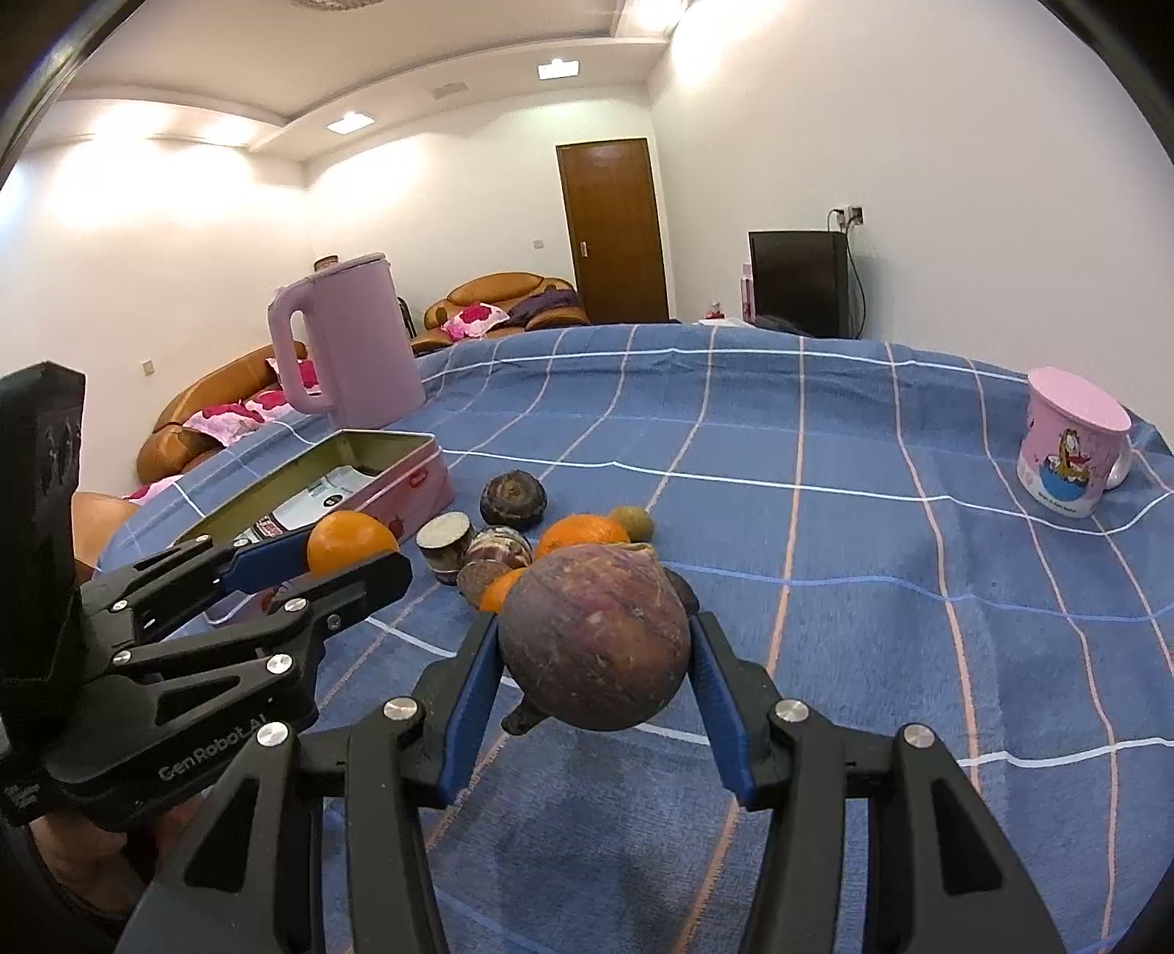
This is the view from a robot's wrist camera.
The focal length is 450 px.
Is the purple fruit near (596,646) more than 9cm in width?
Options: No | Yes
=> No
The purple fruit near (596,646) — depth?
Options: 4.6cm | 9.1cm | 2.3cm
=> 9.1cm
